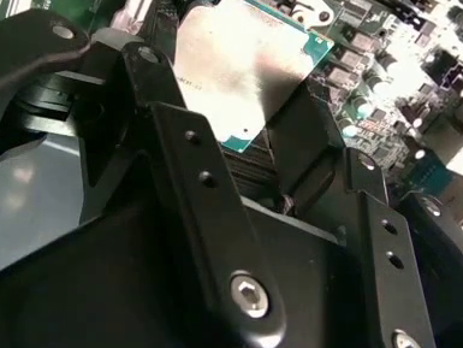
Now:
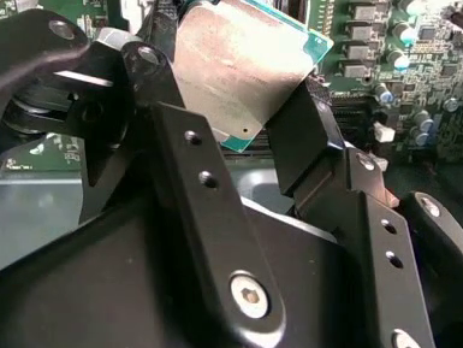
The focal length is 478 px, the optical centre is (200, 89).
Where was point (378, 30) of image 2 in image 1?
[341, 95]
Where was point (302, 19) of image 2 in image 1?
hidden
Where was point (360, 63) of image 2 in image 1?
hidden
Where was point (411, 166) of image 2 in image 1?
hidden
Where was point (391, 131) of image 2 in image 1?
hidden
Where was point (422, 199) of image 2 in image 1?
on the gripper
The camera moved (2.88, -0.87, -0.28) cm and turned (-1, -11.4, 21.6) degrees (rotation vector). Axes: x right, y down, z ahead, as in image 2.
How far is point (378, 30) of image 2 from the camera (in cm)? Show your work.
Same point in image 1: (341, 95)
Lens distortion: small
With the camera's turn undone = (341, 95) rotated by (1, 11.4, -21.6) degrees = (440, 11)
Parallax in x = 440 - 378 = 62 px
Pixels from centre = 440 - 200 = 240 px
Depth = (focal length × move right - pixels from centre × move ahead) / parallax = (478 × 2.88 - 240 × (-0.28)) / 62 = (1376.64 - (-67.2)) / 62 = 1443.84 / 62 = 23.3 cm
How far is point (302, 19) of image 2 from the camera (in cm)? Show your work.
Same point in image 1: hidden, so can't triangulate
Estimated depth ≈ 22.8 cm
